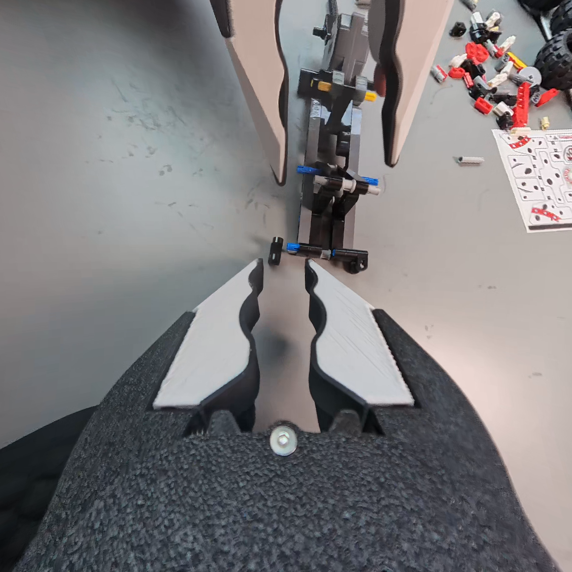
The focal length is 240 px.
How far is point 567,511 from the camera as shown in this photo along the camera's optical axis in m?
0.17

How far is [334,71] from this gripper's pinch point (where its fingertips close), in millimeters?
128

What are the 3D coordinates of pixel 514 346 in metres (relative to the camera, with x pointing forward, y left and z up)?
(0.190, -0.181, -0.048)

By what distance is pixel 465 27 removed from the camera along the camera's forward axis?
0.800 feet

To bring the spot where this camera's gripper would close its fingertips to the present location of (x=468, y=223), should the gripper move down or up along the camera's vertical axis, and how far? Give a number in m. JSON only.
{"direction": "up", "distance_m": 0.040}

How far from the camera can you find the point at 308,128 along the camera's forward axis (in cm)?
18.8

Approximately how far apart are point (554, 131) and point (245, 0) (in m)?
0.33

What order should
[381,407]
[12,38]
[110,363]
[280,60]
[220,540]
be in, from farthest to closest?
[12,38]
[110,363]
[280,60]
[381,407]
[220,540]

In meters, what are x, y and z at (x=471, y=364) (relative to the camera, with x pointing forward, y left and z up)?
(0.182, -0.140, -0.059)

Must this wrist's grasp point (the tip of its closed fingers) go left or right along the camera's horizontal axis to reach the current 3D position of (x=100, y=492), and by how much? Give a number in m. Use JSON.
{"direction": "left", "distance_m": 0.036}

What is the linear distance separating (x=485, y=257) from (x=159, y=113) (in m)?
0.28

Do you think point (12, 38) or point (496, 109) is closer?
point (12, 38)

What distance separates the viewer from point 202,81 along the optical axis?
0.19 metres

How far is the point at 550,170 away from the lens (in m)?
0.23

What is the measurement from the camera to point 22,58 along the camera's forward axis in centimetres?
16.9

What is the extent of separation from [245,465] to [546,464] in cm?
25.5

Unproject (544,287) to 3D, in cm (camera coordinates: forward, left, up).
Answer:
(20.6, -22.2, -0.2)

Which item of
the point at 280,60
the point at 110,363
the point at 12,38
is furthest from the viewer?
the point at 12,38

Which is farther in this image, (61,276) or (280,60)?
(61,276)

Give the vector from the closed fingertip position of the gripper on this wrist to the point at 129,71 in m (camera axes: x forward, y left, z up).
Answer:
(0.028, 0.118, 0.148)

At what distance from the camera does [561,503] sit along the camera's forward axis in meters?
0.17

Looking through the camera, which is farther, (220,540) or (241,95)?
(241,95)

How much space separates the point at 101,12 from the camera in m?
0.19

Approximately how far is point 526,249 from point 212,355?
276 millimetres

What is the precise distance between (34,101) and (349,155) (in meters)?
0.22

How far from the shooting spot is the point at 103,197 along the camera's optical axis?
0.16 m

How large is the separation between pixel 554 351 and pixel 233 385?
26.7 centimetres
